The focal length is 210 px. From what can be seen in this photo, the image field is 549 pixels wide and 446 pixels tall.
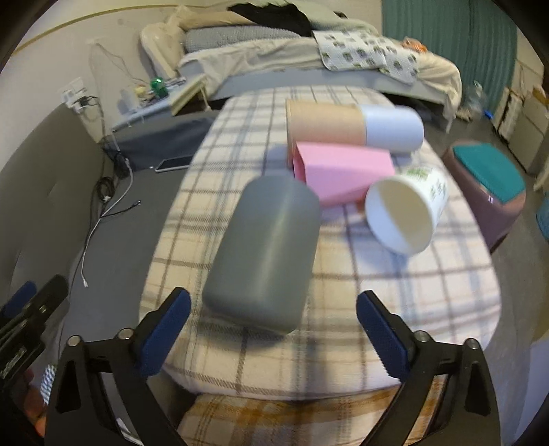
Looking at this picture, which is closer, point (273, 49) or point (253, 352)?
point (253, 352)

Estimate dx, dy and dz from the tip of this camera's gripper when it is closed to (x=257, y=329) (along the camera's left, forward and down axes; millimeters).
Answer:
(15, 26, 42)

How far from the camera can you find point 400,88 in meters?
0.96

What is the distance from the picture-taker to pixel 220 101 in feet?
3.89

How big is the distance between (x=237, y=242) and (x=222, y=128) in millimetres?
307

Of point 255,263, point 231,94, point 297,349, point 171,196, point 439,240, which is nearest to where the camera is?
point 255,263

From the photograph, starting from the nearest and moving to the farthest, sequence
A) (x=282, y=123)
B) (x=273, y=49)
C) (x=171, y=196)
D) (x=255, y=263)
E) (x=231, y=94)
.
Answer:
1. (x=255, y=263)
2. (x=282, y=123)
3. (x=171, y=196)
4. (x=273, y=49)
5. (x=231, y=94)

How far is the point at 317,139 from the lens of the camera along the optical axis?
200 mm

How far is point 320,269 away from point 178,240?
15.2 centimetres

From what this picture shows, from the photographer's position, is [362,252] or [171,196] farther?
[171,196]

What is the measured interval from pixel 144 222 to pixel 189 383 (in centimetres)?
51.0

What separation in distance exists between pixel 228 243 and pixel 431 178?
0.18 meters

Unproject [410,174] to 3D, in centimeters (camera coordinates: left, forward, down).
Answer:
(-11.6, 14.9, -4.8)

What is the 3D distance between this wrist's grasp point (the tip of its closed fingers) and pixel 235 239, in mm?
41

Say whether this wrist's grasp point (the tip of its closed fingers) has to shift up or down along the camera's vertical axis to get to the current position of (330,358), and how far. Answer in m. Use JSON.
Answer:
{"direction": "down", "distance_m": 0.058}

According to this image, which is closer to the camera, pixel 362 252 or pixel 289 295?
pixel 289 295

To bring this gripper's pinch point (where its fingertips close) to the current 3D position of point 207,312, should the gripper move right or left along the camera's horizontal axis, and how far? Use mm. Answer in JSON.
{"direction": "left", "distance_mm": 59}

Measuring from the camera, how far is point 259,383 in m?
0.13

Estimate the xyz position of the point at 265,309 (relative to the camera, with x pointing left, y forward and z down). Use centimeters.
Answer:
(0.5, 11.2, 4.4)

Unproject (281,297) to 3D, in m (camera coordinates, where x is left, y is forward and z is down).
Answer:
(-0.004, 0.119, 0.039)

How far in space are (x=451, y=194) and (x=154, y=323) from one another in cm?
32.7

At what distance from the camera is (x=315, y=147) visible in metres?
0.18

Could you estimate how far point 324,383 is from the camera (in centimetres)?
11.9

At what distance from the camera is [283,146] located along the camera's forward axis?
0.961 feet

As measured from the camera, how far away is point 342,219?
0.681 ft

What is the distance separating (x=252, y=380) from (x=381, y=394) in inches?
3.90

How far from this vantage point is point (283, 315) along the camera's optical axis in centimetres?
11.8
